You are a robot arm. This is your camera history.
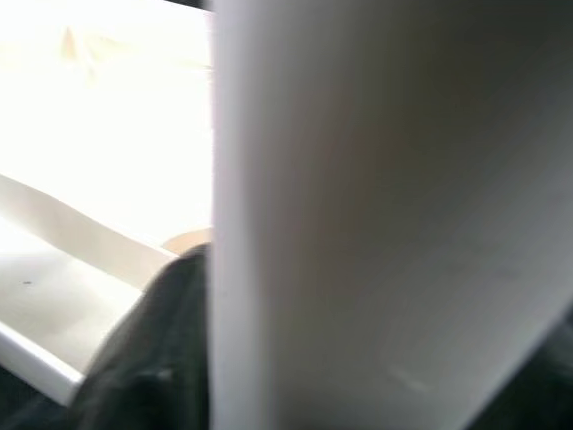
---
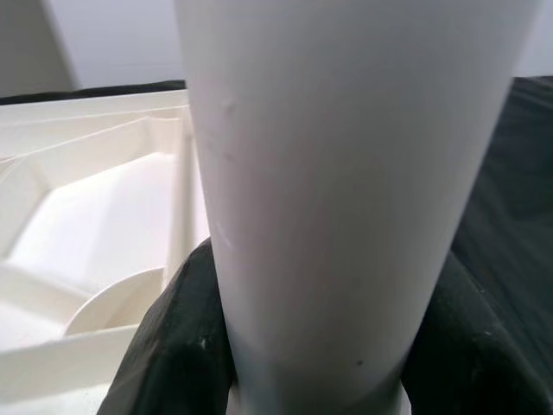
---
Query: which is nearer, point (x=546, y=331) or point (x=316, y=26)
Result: Point (x=316, y=26)
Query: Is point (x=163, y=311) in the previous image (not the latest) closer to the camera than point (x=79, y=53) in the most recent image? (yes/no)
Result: Yes
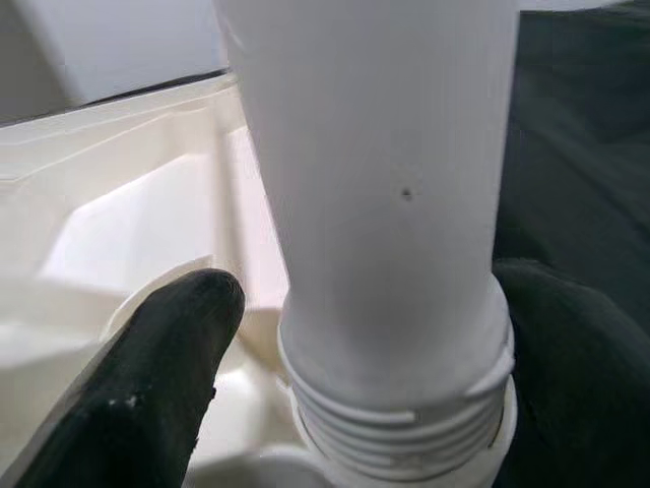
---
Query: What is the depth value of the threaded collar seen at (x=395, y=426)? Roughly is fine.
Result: 0.06 m
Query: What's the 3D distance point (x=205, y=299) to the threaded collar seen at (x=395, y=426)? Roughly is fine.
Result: 0.04 m
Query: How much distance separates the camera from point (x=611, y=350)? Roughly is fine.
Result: 0.06 m
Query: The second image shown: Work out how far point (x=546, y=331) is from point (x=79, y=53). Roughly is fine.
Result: 0.53 m
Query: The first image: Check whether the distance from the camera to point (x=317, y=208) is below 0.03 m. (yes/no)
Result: No
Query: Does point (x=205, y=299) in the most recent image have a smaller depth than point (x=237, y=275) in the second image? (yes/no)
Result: No
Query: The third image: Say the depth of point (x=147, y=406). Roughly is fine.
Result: 0.06 m
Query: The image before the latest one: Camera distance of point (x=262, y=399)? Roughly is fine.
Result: 0.06 m
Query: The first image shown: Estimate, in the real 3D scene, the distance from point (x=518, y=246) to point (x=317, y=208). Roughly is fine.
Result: 0.03 m
